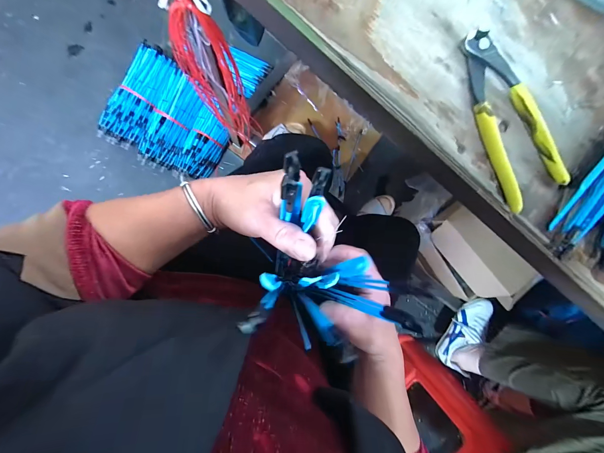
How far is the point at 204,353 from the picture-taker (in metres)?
0.150

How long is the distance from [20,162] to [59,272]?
1066 mm

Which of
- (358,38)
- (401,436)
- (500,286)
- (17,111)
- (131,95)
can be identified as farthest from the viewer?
(17,111)

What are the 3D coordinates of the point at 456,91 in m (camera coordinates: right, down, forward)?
(0.145, -0.127, 0.253)

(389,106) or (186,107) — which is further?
(186,107)

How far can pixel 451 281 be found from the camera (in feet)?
2.820

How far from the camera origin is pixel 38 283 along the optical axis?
0.187m

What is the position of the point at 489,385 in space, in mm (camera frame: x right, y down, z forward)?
(643, 545, 927)

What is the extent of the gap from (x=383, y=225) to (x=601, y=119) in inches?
11.66

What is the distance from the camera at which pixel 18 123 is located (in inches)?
36.14

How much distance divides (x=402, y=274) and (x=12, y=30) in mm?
1402

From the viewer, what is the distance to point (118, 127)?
0.840 m

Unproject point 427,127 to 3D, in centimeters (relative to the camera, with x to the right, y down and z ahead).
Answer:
(11.6, -9.1, 25.0)

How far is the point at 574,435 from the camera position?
502 mm

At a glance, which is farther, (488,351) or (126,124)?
(126,124)

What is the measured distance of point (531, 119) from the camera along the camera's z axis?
0.827 ft

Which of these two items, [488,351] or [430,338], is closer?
[488,351]

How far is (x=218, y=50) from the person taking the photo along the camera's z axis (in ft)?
1.356

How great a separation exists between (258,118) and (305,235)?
3.036ft

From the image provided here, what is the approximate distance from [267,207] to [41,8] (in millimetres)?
1301

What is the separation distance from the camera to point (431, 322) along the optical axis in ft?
3.637

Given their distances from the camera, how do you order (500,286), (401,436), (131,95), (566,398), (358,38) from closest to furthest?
1. (358,38)
2. (401,436)
3. (566,398)
4. (500,286)
5. (131,95)

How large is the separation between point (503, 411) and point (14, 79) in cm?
196.2
